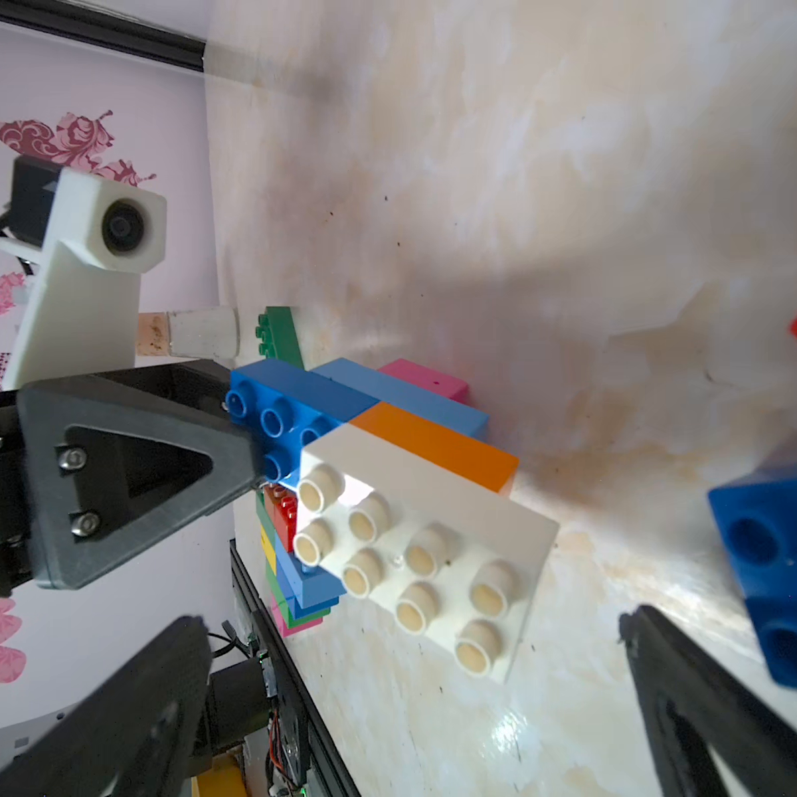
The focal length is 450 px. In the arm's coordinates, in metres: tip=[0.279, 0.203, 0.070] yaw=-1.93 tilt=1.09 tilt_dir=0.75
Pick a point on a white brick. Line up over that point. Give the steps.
White brick: at (416, 552)
Where the gripper would land: (455, 628)
Error right in the picture ≈ -0.007 m
Error up in the picture ≈ 0.014 m
Picture right, in the arm's axes = (cos(yaw), sin(yaw)) = (cos(-1.93), sin(-1.93)) = (-0.352, -0.936)
Picture up, in the arm's axes = (-sin(yaw), cos(yaw)) = (0.936, -0.352)
Move = error right · picture right + error up · picture up = -0.007 · (-0.352, -0.936) + 0.014 · (0.936, -0.352) = (0.016, 0.002) m
Goal = tip + move = (0.279, 0.203) + (0.016, 0.002) = (0.295, 0.205) m
Distance to move = √(0.016² + 0.002²) = 0.016 m
Lined up already (within 0.02 m)? 0.016 < 0.02, so yes
